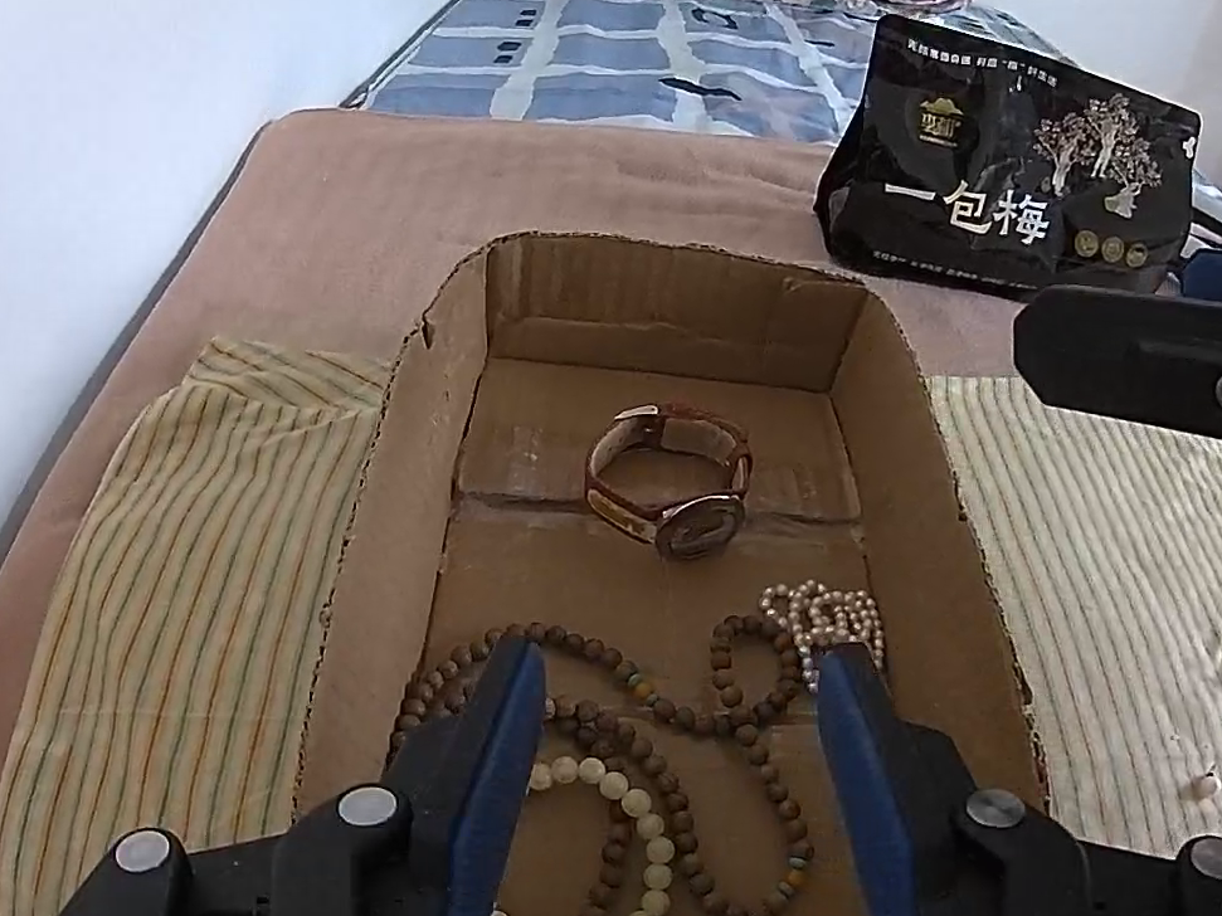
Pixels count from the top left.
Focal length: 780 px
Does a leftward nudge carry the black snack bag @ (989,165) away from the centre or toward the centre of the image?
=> toward the centre
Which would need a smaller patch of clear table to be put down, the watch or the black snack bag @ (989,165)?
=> the watch
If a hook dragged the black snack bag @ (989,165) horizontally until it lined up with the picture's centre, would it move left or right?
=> left
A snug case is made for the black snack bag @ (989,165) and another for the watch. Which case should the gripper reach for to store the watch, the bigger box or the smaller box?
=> the smaller box
